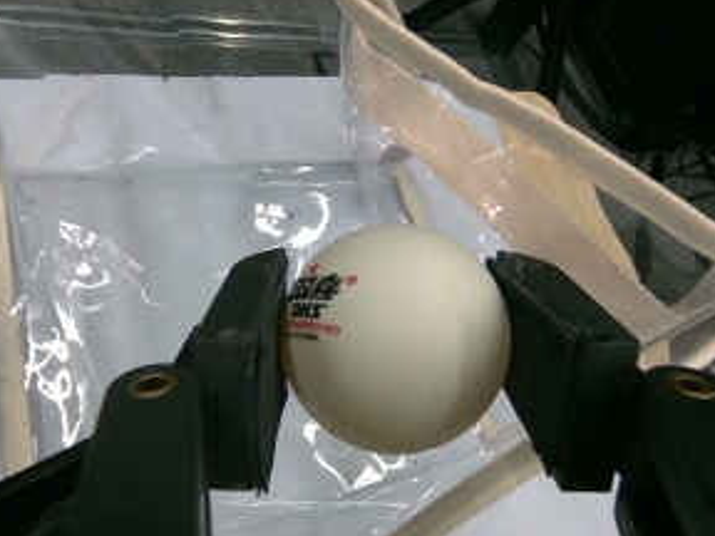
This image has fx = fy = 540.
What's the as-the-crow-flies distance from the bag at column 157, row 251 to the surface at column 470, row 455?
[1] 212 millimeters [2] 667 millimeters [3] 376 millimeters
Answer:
1
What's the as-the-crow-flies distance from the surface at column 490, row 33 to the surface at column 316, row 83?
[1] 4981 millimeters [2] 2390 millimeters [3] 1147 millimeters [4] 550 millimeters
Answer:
3
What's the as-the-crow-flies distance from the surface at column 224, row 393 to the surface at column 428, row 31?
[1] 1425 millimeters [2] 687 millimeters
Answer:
1
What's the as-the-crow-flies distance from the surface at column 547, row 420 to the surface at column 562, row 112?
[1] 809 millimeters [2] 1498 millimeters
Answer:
2
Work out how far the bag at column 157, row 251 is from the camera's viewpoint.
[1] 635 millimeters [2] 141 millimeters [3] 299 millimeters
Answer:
3
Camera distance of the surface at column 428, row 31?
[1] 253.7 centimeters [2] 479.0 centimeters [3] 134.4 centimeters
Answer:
3
